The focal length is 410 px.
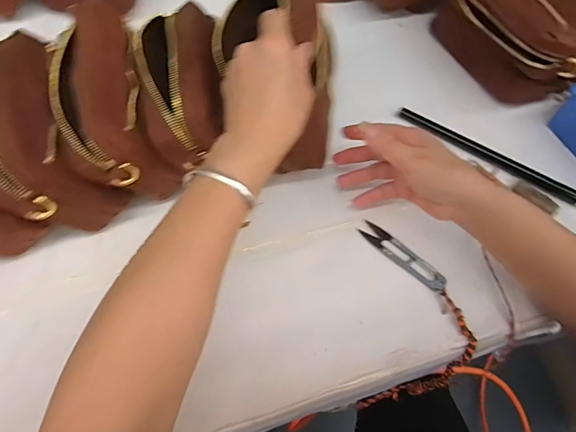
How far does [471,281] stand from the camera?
0.421m

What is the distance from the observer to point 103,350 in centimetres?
23.4

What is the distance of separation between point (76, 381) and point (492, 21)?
1.838ft

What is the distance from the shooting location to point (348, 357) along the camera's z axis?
37.0cm

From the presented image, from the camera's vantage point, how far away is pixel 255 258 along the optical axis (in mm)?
420

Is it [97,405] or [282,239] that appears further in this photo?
[282,239]

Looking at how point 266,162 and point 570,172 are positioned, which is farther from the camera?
point 570,172

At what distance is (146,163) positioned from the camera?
0.377m

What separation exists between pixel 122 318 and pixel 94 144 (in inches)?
7.23

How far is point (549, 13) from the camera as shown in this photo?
0.472 metres

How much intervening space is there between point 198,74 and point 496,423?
1.077 m

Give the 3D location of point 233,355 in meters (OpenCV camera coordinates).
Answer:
(-0.048, 0.123, 0.362)

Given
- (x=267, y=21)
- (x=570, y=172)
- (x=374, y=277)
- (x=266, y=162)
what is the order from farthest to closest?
(x=570, y=172)
(x=374, y=277)
(x=267, y=21)
(x=266, y=162)

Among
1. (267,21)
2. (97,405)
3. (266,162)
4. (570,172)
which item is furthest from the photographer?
(570,172)

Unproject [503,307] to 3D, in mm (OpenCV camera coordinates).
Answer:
(211, 89, 400)

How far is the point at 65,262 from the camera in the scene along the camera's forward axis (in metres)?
0.416

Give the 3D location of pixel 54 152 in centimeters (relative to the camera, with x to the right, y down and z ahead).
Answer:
(-19.8, -5.4, 34.7)

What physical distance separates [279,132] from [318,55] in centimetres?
12.5

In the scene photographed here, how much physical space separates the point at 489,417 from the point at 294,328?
894 mm

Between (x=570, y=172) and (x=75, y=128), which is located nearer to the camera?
(x=75, y=128)

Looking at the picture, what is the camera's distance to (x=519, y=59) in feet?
1.610

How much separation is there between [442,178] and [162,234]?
23.9cm

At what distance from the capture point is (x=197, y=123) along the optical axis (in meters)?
0.357
